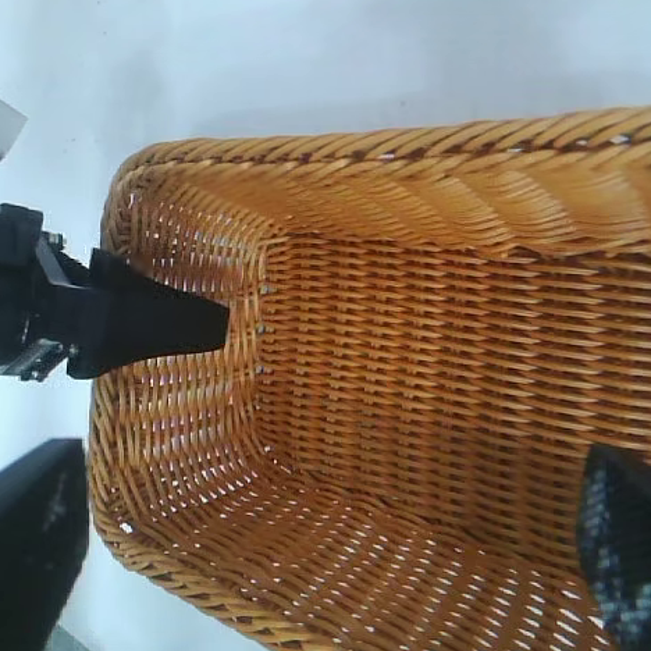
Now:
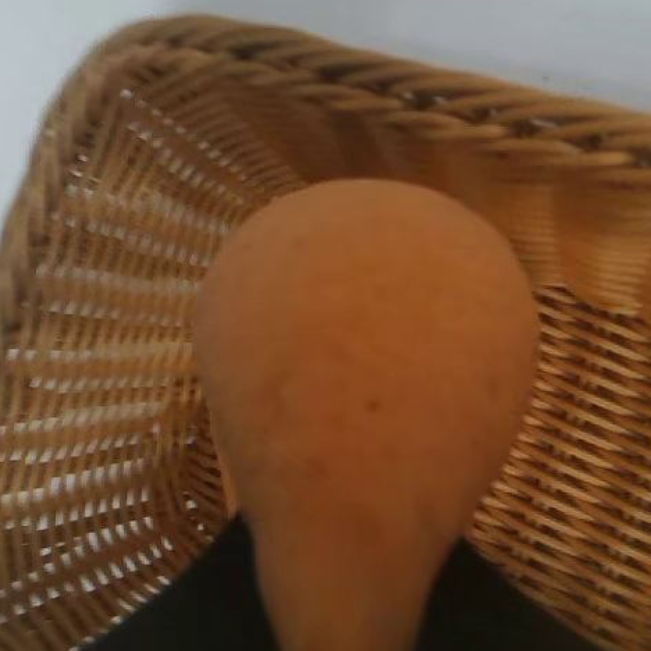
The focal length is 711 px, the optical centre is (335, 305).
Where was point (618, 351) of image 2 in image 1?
[472, 274]
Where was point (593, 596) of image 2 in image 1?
[489, 439]
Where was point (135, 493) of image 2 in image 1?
[228, 445]
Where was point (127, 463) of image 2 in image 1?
[218, 426]
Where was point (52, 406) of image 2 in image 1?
[155, 393]
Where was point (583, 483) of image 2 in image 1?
[470, 366]
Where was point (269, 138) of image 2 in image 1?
[228, 202]
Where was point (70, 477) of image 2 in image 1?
[182, 437]
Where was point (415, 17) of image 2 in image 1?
[325, 91]
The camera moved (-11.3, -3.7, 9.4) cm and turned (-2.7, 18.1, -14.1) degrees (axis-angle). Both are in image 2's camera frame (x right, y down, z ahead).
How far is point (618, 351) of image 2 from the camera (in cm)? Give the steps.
In image 1: (472, 274)
Lens distortion: small
Without the rotation = (472, 274) rotated by (2.7, -18.1, 14.1) degrees = (255, 247)
Disparity in x = 255 − 618 = -363 px
Pixels from centre = 255 − 335 = -80 px
Depth = (focal length × move right − pixels from centre × move ahead) / disparity = (711 × (-11.3) − (-80) × 9.4) / (-363) = (-8034.3 − (-752)) / (-363) = -7282.3 / (-363) = 20.1 cm
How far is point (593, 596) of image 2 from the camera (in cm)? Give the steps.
In image 1: (489, 439)
Lens distortion: small
Without the rotation = (489, 439) rotated by (2.7, -18.1, 14.1) degrees = (231, 409)
Disparity in x = 231 − 593 = -362 px
Pixels from centre = 231 − 335 = -104 px
Depth = (focal length × move right − pixels from centre × move ahead) / disparity = (711 × (-11.3) − (-104) × 9.4) / (-362) = (-8034.3 − (-977.6)) / (-362) = -7056.7 / (-362) = 19.5 cm
